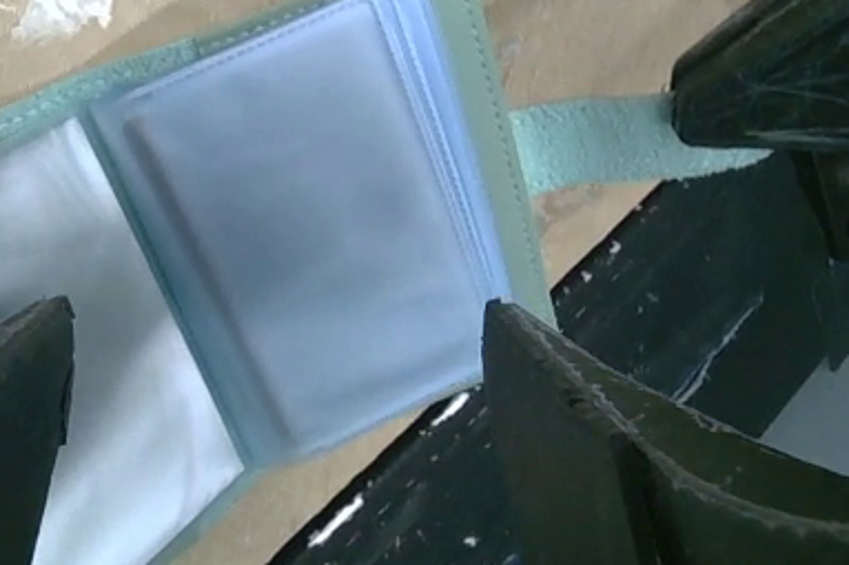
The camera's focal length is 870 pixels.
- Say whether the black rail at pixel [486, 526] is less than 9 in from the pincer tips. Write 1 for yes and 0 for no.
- 1
